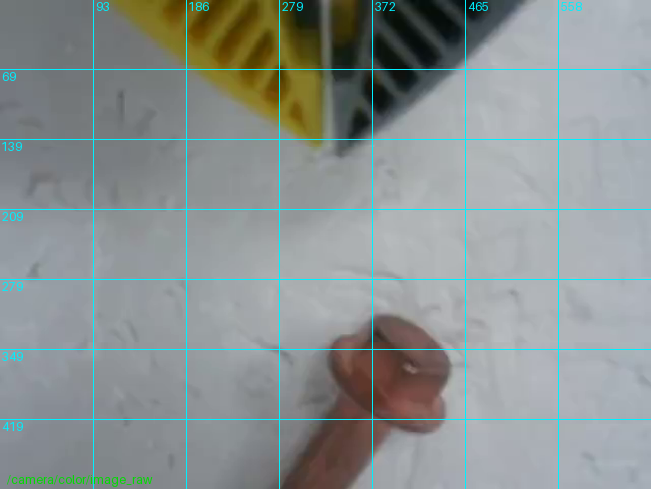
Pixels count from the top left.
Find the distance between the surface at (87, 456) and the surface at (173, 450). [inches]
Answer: about 1.1 inches
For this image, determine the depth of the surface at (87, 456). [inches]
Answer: about 5.8 inches
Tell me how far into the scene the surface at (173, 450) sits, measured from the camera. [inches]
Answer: about 5.8 inches
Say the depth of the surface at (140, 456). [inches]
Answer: about 5.8 inches
